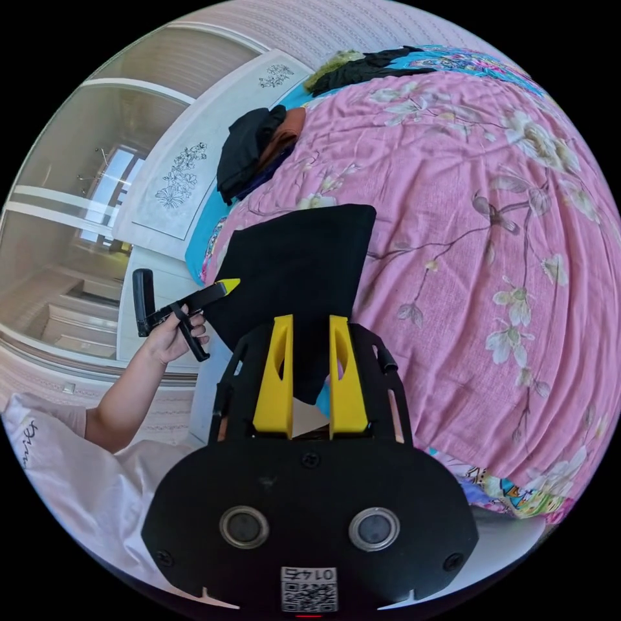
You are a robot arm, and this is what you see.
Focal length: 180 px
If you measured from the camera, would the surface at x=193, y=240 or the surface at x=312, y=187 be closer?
Going with the surface at x=312, y=187.
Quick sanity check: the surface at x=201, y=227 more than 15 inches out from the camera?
yep
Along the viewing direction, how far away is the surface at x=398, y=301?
About 5.8 inches.
